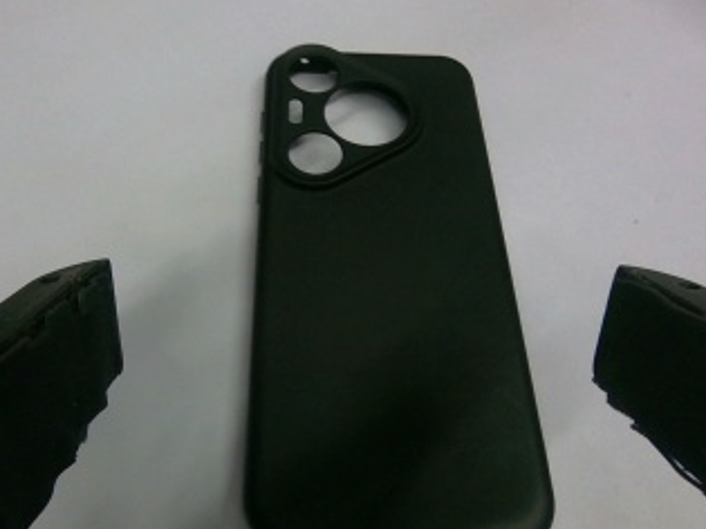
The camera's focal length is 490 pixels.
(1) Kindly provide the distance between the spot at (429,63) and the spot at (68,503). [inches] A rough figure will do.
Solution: About 7 inches.
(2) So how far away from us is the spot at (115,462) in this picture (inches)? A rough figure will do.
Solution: About 5 inches.
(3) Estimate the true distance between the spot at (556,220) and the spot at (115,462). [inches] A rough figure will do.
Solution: About 6 inches.
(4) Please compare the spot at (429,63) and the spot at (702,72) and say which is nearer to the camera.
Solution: The spot at (429,63).
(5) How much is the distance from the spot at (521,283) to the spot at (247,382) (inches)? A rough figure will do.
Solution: About 4 inches.
